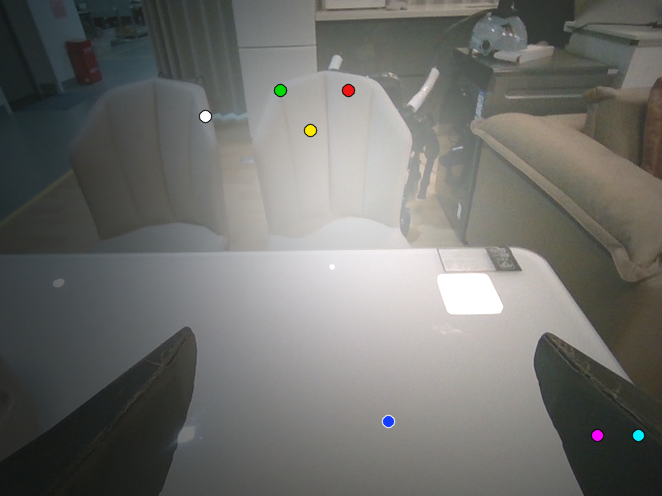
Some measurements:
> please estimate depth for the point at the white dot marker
1104 mm
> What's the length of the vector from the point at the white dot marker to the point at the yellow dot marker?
286 mm
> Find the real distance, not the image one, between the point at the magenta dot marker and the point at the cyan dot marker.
10 mm
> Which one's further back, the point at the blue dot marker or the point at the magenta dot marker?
The point at the blue dot marker
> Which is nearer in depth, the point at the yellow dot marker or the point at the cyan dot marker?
The point at the cyan dot marker
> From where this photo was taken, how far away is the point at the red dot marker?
1079 mm
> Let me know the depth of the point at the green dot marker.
1075 mm
